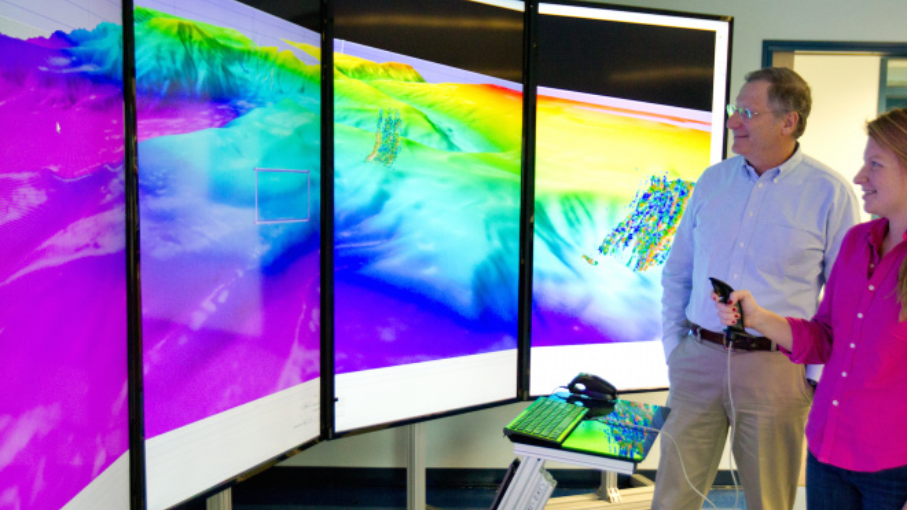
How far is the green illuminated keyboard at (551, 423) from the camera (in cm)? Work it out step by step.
Opposite edges: (503, 431), (588, 408)
True size ≈ 18.4 cm
Apparent size = √((588 − 503)² + (431 − 408)²) = 88 px
Focal length ≈ 800 px
Depth = focal length × true size ÷ apparent size = 800 × 18.4 ÷ 88 = 167.3 cm
